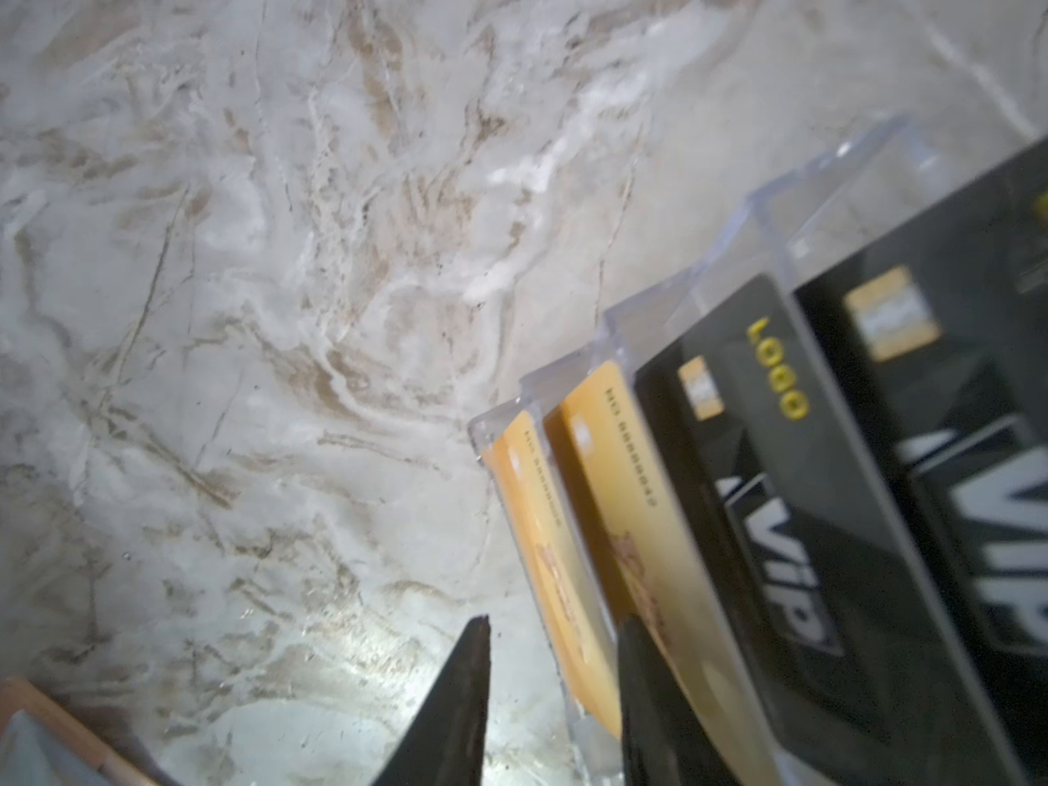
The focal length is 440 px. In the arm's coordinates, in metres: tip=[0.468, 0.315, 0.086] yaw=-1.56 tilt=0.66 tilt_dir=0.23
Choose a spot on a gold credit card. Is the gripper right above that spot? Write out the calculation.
Gold credit card: at (595, 397)
Spot straight below the gripper: (587, 577)
Error right in the picture ≈ 0.010 m
Error up in the picture ≈ 0.050 m
Picture right, in the arm's axes = (cos(yaw), sin(yaw)) = (cos(-1.56), sin(-1.56)) = (0.011, -1.000)
Picture up, in the arm's axes = (-sin(yaw), cos(yaw)) = (1.000, 0.011)
Move = error right · picture right + error up · picture up = 0.010 · (0.011, -1.000) + 0.050 · (1.000, 0.011) = (0.050, -0.009) m
Goal = tip + move = (0.468, 0.315) + (0.050, -0.009) = (0.518, 0.306) m
Length of the move = √(0.050² + (-0.009)²) = 0.051 m
Lined up (within 0.02 m)? 0.051 ≥ 0.02, so no
